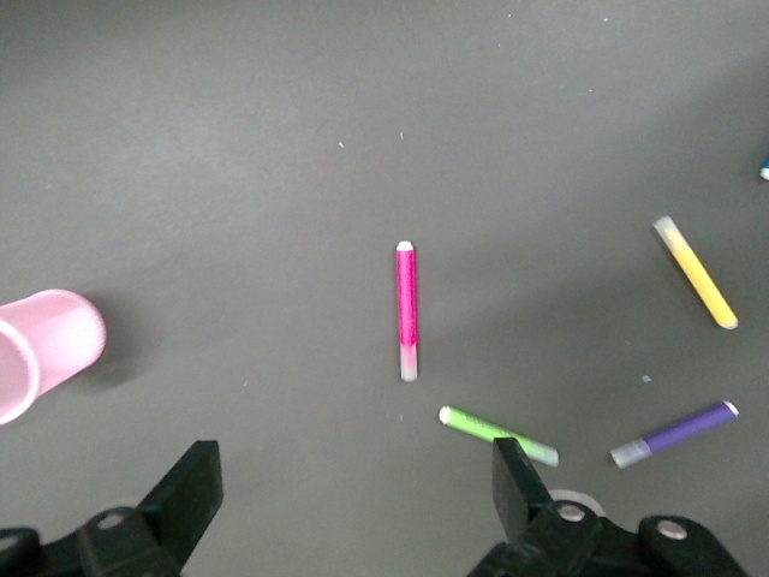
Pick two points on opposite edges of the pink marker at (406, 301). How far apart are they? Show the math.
True size ≈ 13.7 cm
Edges: (404, 242), (410, 381)
Size in the image = √((410 - 404)² + (381 - 242)²) = 139 px
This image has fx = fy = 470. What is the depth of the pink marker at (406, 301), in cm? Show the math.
Distance from the camera = focal length × true size / size in the image = 470 × 13.7 / 139 = 46.3 cm
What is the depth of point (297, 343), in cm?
45.3
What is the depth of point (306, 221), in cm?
42.9
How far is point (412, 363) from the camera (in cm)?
45.4
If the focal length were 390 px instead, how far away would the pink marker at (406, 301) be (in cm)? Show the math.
Distance from the camera = focal length × true size / size in the image = 390 × 13.7 / 139 = 38.4 cm
